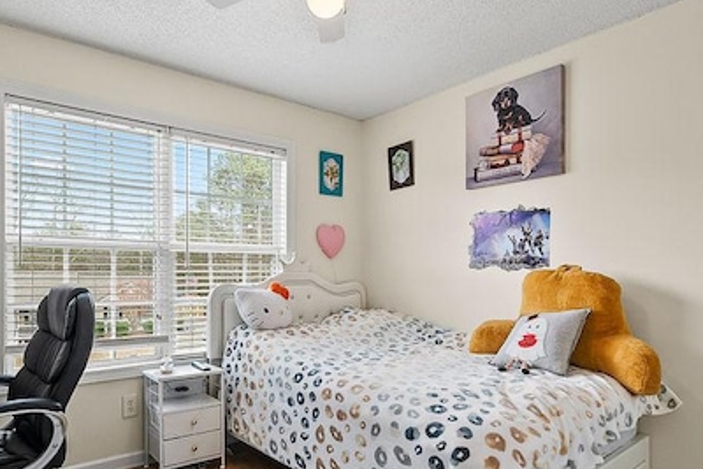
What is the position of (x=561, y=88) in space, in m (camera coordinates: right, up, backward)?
(1.18, 0.82, -2.96)

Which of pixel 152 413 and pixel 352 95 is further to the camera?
pixel 352 95

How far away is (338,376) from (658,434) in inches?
65.5

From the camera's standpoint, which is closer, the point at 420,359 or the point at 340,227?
the point at 420,359

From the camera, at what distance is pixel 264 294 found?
3.13m

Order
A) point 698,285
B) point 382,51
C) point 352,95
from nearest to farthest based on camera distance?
point 698,285 < point 382,51 < point 352,95

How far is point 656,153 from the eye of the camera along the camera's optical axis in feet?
8.63

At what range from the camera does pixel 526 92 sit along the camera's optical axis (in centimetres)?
309

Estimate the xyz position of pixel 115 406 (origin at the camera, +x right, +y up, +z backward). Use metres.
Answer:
(-1.40, -1.02, -2.64)

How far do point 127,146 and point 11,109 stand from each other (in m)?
0.62

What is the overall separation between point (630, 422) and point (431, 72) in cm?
228

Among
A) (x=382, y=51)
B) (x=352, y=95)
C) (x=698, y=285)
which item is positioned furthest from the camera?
(x=352, y=95)

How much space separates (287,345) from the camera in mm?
2743

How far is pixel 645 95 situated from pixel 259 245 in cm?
245

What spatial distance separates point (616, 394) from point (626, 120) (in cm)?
144

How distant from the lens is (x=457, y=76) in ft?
11.0

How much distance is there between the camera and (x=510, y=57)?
10.2ft

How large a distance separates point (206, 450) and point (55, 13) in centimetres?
248

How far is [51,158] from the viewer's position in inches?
101

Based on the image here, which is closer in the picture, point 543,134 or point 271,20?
point 271,20

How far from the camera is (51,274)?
2520mm

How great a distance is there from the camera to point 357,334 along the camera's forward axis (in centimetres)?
320

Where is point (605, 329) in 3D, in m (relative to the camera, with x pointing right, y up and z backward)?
(1.22, -0.47, -2.46)
